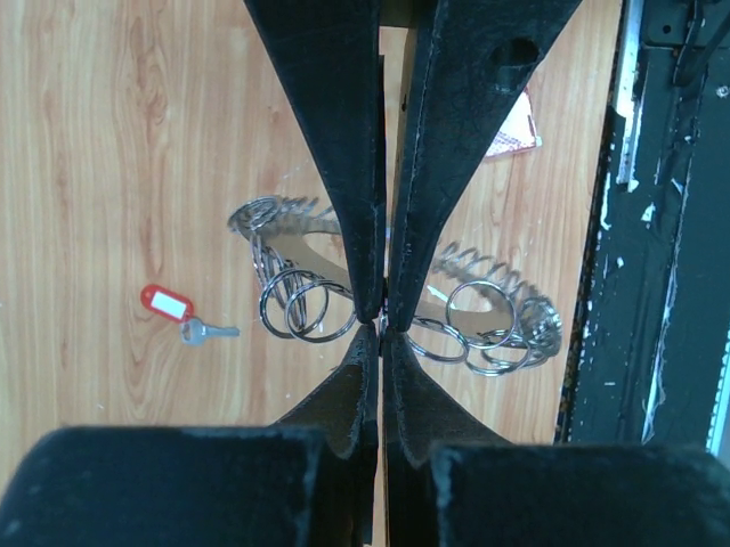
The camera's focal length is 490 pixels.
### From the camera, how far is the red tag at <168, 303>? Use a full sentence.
The distance between the lens and the red tag at <168, 303> is 43.2cm.

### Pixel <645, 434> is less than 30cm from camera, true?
no

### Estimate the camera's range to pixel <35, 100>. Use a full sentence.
From the viewpoint of this photo, pixel <35, 100> is 41.9cm away.

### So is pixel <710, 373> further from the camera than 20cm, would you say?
yes

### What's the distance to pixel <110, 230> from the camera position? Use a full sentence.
The camera is separated from pixel <110, 230> by 43.1cm.

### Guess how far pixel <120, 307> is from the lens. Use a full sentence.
Measured from the camera, pixel <120, 307> is 44.1cm away.

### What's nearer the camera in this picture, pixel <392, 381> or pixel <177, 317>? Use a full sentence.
Weighing pixel <392, 381> against pixel <177, 317> for camera distance, the nearer is pixel <392, 381>.

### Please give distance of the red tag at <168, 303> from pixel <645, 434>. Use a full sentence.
The real-world distance between the red tag at <168, 303> and pixel <645, 434> is approximately 42.8cm.

